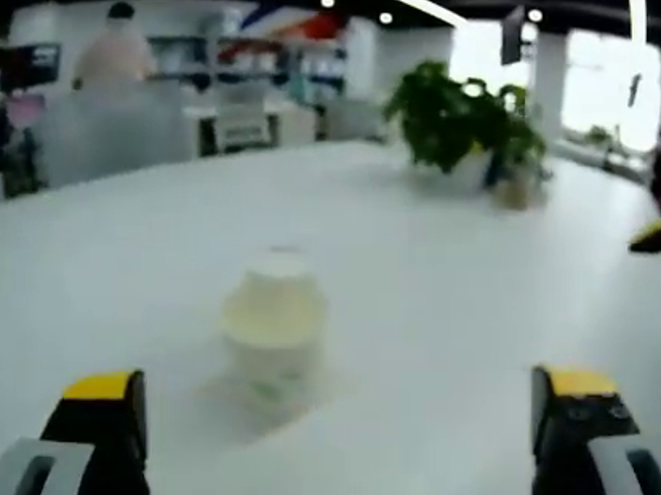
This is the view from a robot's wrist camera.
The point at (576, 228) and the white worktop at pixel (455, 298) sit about 18.5 in from each other.
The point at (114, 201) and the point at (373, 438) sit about 26.4 in from each other.
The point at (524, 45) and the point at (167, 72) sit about 171.5 in from each other.
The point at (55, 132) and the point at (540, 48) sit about 228.8 in from each other.
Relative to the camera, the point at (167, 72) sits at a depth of 153.2 in.
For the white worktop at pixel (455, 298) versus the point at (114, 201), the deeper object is the point at (114, 201).
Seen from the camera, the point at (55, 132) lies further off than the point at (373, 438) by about 17.2 in.
